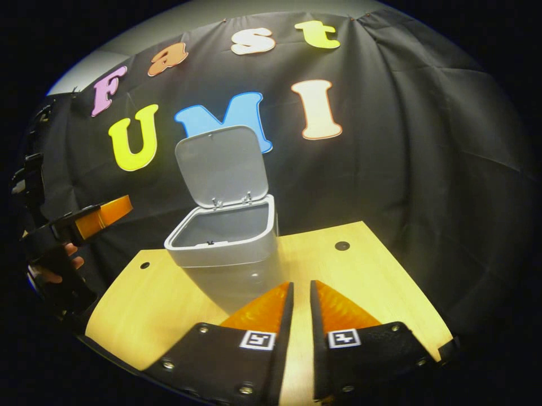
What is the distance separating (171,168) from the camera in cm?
66.1

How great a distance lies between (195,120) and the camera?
1.959 feet

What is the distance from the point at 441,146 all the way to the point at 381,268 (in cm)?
55.6

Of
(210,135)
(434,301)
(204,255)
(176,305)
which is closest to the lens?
(204,255)

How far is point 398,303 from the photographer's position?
0.968ft

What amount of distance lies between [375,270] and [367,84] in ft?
2.710

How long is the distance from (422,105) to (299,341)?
0.962 metres

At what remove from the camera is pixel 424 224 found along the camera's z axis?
0.559 m

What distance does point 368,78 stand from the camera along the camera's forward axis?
0.512 metres

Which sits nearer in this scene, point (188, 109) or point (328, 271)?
point (328, 271)

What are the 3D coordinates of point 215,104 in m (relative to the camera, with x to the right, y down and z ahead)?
(-0.235, -0.428, 0.578)

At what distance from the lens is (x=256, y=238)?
0.259 m

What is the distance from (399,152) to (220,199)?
732 mm

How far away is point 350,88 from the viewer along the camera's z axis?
55.2cm

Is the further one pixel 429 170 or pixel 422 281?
pixel 422 281

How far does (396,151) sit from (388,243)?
0.545m

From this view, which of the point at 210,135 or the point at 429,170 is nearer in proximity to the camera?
the point at 210,135

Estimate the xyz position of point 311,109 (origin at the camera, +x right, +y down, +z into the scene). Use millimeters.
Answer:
(138, -414, 598)

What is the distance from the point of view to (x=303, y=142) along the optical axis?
2.136 feet

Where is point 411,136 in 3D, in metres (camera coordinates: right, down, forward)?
(0.563, -0.330, 0.532)

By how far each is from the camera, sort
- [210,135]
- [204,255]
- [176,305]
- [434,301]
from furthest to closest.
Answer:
[434,301] > [176,305] > [210,135] > [204,255]

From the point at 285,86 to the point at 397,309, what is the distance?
2.926 ft

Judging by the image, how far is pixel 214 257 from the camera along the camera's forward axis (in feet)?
0.854
